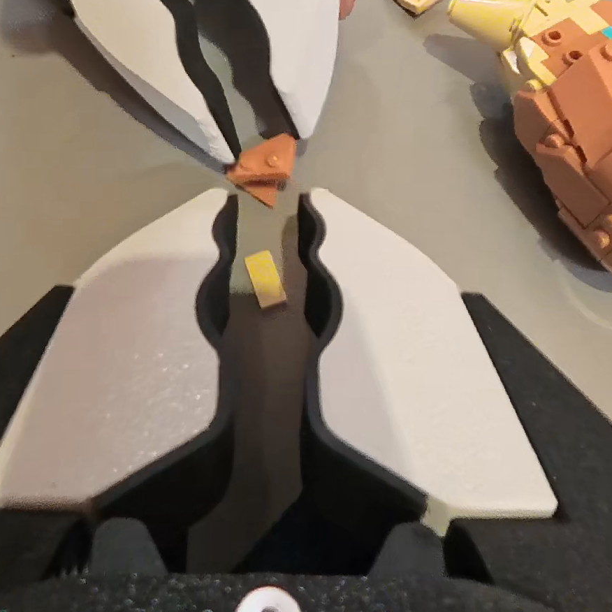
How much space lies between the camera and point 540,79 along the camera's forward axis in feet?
0.47

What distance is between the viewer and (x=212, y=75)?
14.9 centimetres

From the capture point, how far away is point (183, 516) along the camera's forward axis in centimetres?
7.7

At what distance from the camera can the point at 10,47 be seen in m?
0.18

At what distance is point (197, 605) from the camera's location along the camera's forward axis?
55 millimetres

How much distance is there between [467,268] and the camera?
0.539 feet

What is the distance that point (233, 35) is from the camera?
18.2 centimetres

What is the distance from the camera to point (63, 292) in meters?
0.09
